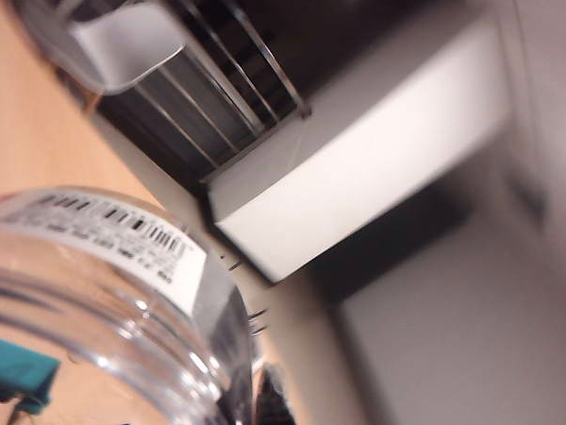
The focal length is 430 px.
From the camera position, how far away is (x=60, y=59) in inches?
61.59

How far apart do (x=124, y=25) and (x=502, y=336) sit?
154.55 inches

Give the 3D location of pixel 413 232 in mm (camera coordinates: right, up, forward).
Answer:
(1547, -240, 5055)

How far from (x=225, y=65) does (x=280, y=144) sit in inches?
27.61

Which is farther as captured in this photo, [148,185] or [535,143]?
[535,143]

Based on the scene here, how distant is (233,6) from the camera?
286.5cm

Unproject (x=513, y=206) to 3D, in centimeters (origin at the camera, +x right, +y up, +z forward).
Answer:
(223.1, 6.0, 412.7)

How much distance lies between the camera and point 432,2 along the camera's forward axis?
314.8cm

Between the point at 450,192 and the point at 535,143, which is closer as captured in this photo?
the point at 535,143

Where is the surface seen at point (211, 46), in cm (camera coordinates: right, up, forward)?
(-49.4, 115.0, 298.8)

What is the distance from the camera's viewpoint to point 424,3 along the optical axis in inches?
125.77

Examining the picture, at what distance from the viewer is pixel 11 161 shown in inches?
16.28

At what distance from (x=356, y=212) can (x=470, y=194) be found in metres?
2.06

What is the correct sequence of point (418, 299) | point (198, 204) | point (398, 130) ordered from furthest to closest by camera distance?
point (418, 299) > point (198, 204) > point (398, 130)

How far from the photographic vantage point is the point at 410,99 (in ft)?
9.84

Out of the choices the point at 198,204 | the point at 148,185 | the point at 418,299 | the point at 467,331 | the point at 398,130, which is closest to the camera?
the point at 148,185

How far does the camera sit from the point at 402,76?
2.99m

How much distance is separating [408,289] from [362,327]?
769mm

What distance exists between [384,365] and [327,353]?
721 mm

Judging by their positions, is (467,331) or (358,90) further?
(467,331)

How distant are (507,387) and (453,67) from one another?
109.07 inches

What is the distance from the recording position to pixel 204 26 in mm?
2896

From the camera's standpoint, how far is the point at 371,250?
17.224 feet
